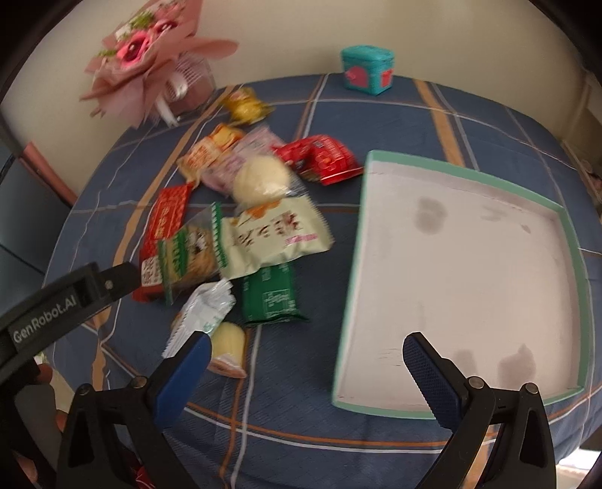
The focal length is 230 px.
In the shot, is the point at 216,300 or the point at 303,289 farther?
the point at 303,289

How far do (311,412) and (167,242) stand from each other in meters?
0.184

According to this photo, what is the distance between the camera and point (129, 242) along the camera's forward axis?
0.838 feet

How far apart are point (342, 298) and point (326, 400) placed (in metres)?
0.084

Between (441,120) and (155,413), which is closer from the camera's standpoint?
(155,413)

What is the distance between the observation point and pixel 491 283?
0.165 meters

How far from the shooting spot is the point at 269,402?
157 mm

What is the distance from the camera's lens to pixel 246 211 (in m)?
0.187

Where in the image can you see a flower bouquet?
[150, 72]

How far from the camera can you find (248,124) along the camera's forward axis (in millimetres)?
312

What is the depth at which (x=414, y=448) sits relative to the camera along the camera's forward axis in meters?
0.122

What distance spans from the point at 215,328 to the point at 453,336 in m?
0.187

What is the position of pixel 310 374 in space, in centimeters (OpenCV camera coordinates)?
(0.4, 8.4, 16.4)

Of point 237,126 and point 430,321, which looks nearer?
point 430,321

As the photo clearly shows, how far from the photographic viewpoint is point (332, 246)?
0.678ft

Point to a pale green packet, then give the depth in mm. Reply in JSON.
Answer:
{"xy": [274, 233], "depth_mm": 170}

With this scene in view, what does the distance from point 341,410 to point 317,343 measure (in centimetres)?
5.8

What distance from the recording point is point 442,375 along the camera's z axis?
0.066m

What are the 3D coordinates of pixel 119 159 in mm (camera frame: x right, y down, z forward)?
(-459, -261, 390)

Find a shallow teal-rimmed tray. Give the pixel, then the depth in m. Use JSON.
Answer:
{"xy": [466, 278], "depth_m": 0.172}

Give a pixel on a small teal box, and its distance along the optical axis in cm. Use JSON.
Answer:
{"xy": [367, 70], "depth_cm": 27.3}
